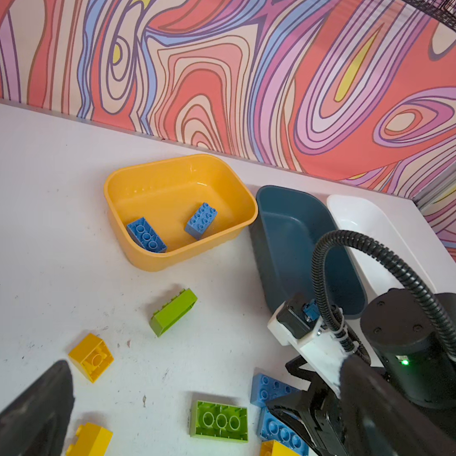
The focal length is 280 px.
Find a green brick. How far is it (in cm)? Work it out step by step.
Location: (218, 422)
Edge pixels: (190, 417), (248, 424)
Span in the image = sqrt((248 - 190)^2 + (424 - 417)^2) = 58 px
True span: about 7.1 cm
Depth = focal length * true span / span in the image = 280 * 7.1 / 58 = 34.3 cm
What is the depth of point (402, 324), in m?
0.210
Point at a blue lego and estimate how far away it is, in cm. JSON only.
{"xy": [204, 215], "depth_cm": 50.4}
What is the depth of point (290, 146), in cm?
72.0
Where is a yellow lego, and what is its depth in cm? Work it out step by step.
Location: (87, 451)
Edge pixels: (76, 440), (104, 454)
Span in the image = sqrt((104 - 76)^2 + (454 - 440)^2) = 31 px
True span: about 3.1 cm
Depth = focal length * true span / span in the image = 280 * 3.1 / 31 = 28.0 cm
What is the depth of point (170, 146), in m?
0.628
